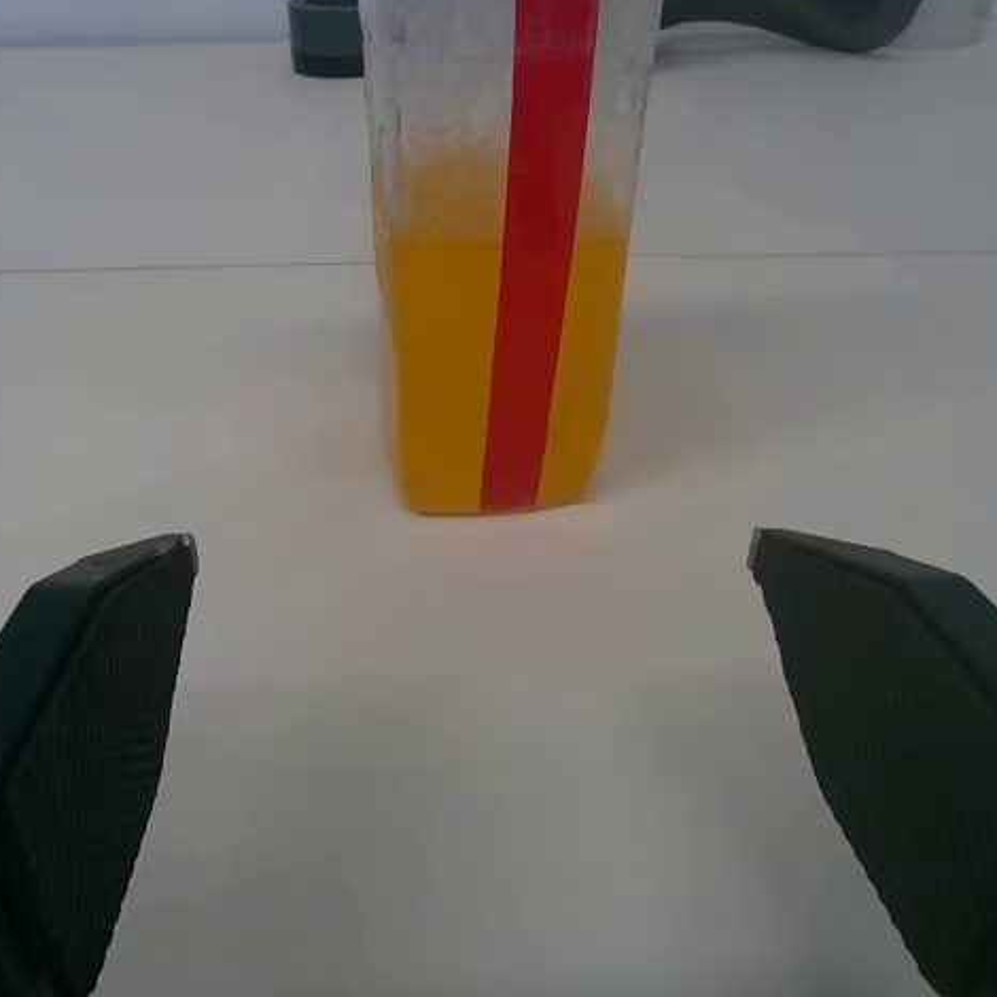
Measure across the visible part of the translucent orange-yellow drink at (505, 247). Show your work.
Physical span ~ 4.5 cm
Opposite edges: (376, 247), (628, 247)
Span in pixels = 628 - 376 = 252 px
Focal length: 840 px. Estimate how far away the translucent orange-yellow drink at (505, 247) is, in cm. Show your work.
Depth = focal length * physical span / span in pixels = 840 * 4.5 / 252 = 15.0 cm
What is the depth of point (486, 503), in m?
0.18
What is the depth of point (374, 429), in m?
0.20
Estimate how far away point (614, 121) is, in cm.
13.8
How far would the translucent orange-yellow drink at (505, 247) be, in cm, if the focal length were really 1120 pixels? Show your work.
Depth = focal length * physical span / span in pixels = 1120 * 4.5 / 252 = 20.0 cm
